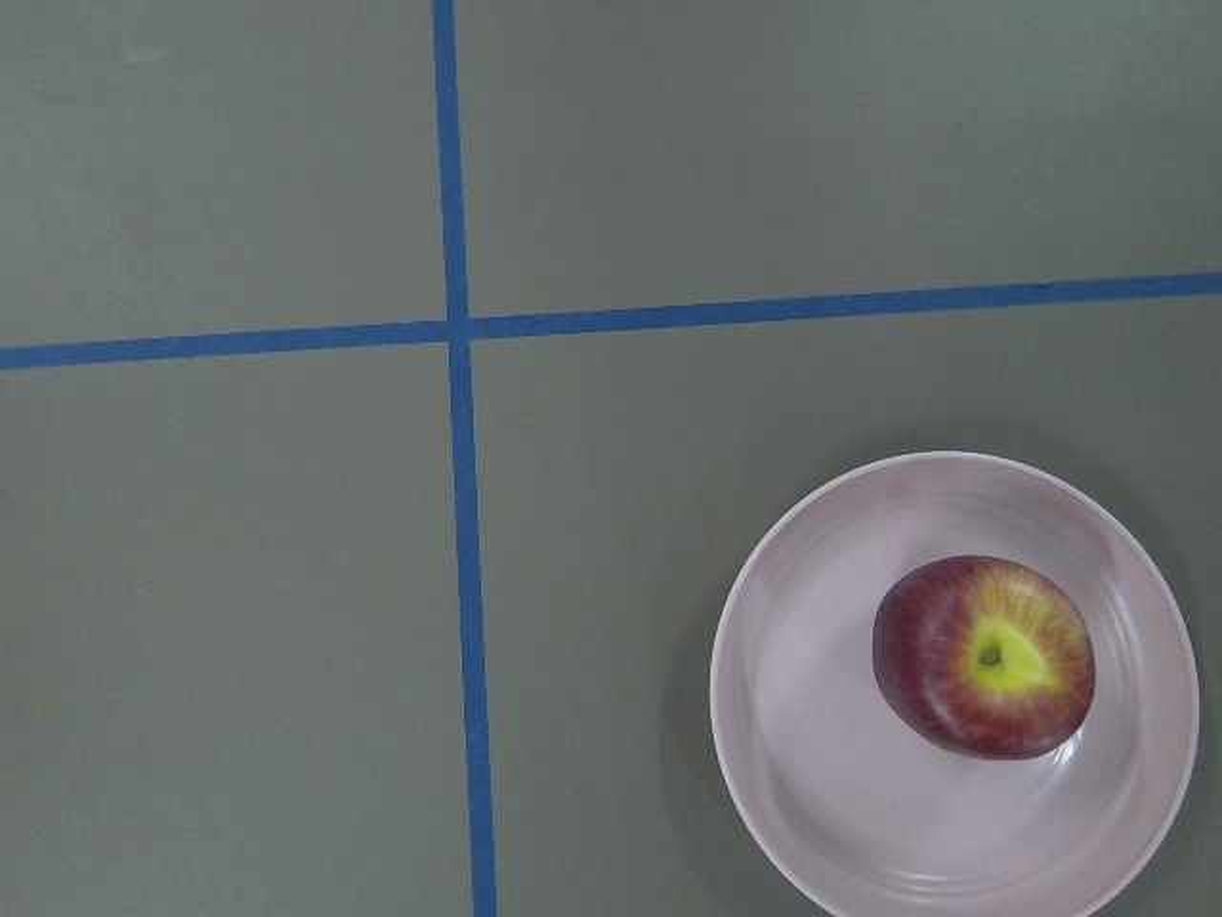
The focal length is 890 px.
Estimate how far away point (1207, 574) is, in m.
0.394
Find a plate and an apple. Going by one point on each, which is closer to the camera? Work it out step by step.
Plate: at (820, 767), depth ~ 38.1 cm
Apple: at (984, 656), depth ~ 31.9 cm
Comparison: 31.9 < 38.1
Closer: apple
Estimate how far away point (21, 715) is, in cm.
39.0
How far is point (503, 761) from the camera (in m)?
0.387
